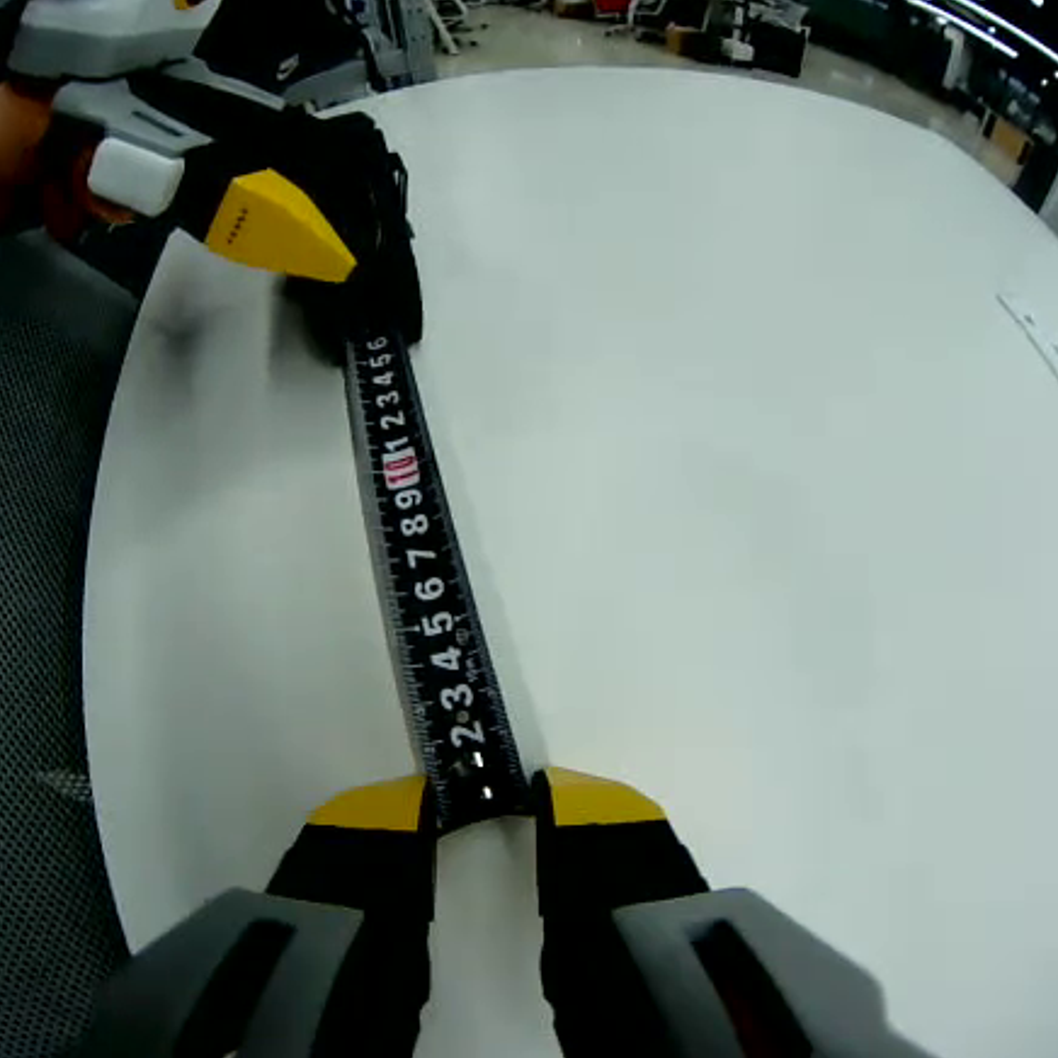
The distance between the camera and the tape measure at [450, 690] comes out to 124 millimetres.
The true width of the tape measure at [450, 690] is 23 millimetres.
